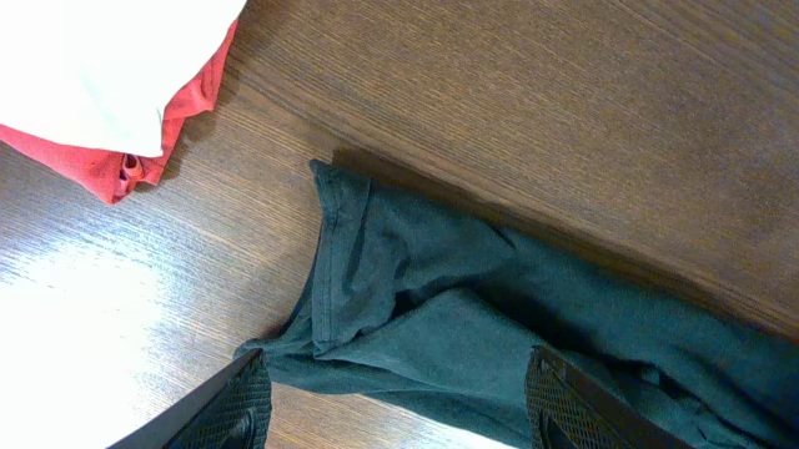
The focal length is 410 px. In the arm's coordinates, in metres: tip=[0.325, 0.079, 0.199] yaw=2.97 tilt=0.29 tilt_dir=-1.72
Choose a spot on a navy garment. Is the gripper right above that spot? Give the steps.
Navy garment: at (440, 292)
Spot straight below the gripper: (401, 228)
Gap right in the image ~ 0.028 m
Gap up in the image ~ -0.046 m
Image right, in the arm's axes = (cos(yaw), sin(yaw)) = (cos(2.97), sin(2.97)) = (-0.985, 0.171)
Image up, in the arm's axes = (-sin(yaw), cos(yaw)) = (-0.171, -0.985)
Move = gap right * image right + gap up * image up = 0.028 * (-0.985, 0.171) + (-0.046) * (-0.171, -0.985) = (-0.020, 0.050) m
New position = tip + move = (0.325, 0.079) + (-0.020, 0.050) = (0.305, 0.129) m
Length of the move = sqrt((-0.020)**2 + 0.050**2) = 0.054 m
Lined up (within 0.02 m)? 0.054 >= 0.02, so no
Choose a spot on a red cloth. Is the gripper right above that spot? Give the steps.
Red cloth: at (109, 172)
Spot straight below the gripper: (401, 228)
Gap right in the image ~ -0.193 m
Gap up in the image ~ 0.039 m
Image right, in the arm's axes = (cos(yaw), sin(yaw)) = (cos(2.97), sin(2.97)) = (-0.985, 0.171)
Image up, in the arm's axes = (-sin(yaw), cos(yaw)) = (-0.171, -0.985)
Move = gap right * image right + gap up * image up = -0.193 * (-0.985, 0.171) + 0.039 * (-0.171, -0.985) = (0.183, -0.071) m
New position = tip + move = (0.325, 0.079) + (0.183, -0.071) = (0.508, 0.008) m
Length of the move = sqrt(0.183**2 + (-0.071)**2) = 0.196 m
Lined up (within 0.02 m)? 0.196 >= 0.02, so no
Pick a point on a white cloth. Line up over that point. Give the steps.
White cloth: at (101, 56)
Spot straight below the gripper: (401, 228)
Gap right in the image ~ -0.175 m
Gap up in the image ~ 0.107 m
Image right, in the arm's axes = (cos(yaw), sin(yaw)) = (cos(2.97), sin(2.97)) = (-0.985, 0.171)
Image up, in the arm's axes = (-sin(yaw), cos(yaw)) = (-0.171, -0.985)
Move = gap right * image right + gap up * image up = -0.175 * (-0.985, 0.171) + 0.107 * (-0.171, -0.985) = (0.154, -0.135) m
New position = tip + move = (0.325, 0.079) + (0.154, -0.135) = (0.479, -0.056) m
Length of the move = sqrt(0.154**2 + (-0.135)**2) = 0.205 m
Lined up before the move (within 0.02 m)? 0.205 >= 0.02, so no
